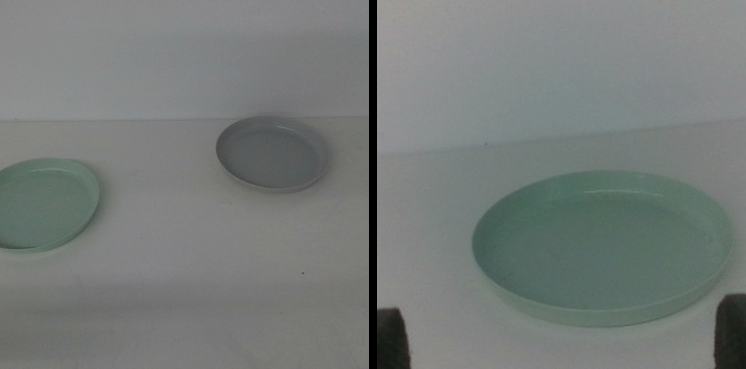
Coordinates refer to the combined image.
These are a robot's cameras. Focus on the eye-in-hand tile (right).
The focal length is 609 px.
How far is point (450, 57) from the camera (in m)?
0.616
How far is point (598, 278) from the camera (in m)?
0.426
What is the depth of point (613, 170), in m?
0.539
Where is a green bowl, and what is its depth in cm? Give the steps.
Pixel: (603, 242)
Endpoints: (473, 249), (730, 249)
Apparent span = 730 - 473 = 257 px
True span: about 18.6 cm
Distance from the camera = focal length * true span / apparent span = 609 * 18.6 / 257 = 44.1 cm
